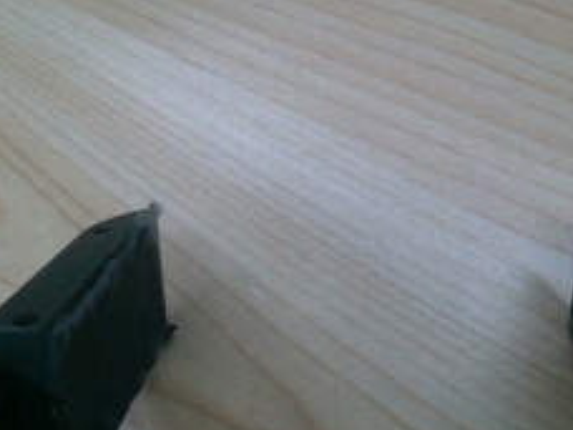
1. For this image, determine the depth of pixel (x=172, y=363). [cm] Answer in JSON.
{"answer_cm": 10.2}
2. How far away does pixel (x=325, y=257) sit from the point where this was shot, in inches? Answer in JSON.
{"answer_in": 4.3}
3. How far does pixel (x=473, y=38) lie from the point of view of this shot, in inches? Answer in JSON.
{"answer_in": 5.3}
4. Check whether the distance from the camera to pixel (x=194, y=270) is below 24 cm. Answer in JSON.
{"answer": true}
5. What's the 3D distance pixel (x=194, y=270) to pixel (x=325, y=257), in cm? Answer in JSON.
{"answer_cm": 2.6}
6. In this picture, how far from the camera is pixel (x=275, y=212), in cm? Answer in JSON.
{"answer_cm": 11.5}
